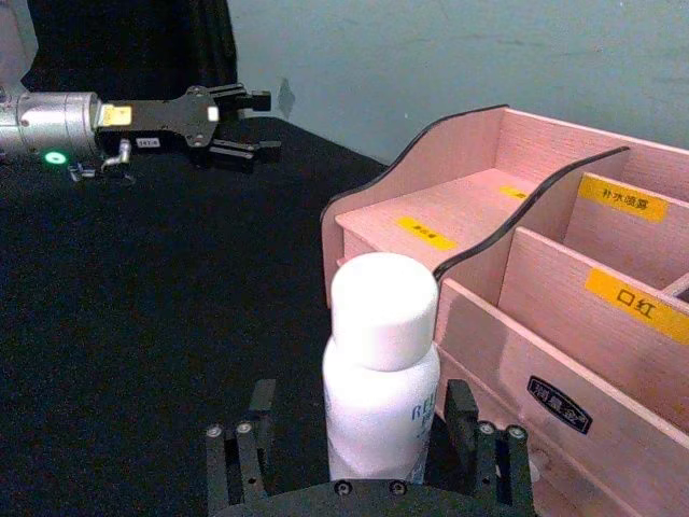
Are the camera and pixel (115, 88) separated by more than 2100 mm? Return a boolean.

False

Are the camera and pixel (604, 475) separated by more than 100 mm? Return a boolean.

True

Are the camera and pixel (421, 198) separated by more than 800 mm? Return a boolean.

False

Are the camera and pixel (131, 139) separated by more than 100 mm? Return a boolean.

True

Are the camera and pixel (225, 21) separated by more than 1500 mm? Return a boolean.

False

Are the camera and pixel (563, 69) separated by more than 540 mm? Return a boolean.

False

